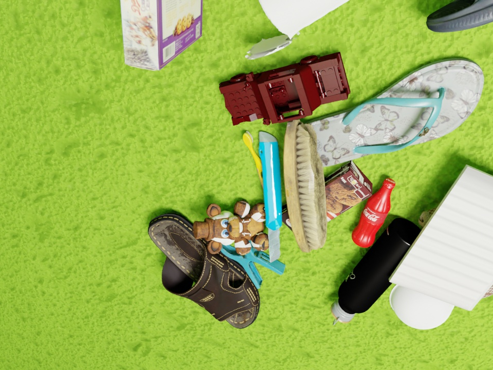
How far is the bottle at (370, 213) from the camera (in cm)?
70.7
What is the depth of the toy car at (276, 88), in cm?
61.6
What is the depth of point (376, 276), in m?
0.73
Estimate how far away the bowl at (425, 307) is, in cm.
79.4
